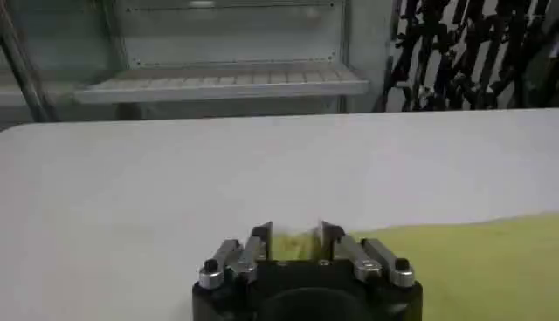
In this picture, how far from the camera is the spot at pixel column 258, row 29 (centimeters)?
I'd say 113.4 centimeters.
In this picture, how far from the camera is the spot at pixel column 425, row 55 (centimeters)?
I'd say 96.8 centimeters.
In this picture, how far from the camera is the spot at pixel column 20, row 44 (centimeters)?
I'd say 71.0 centimeters.
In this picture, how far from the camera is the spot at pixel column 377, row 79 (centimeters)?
I'd say 82.3 centimeters.
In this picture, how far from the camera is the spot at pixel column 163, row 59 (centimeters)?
I'd say 106.4 centimeters.
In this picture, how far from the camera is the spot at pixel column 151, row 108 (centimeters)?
I'd say 121.9 centimeters.
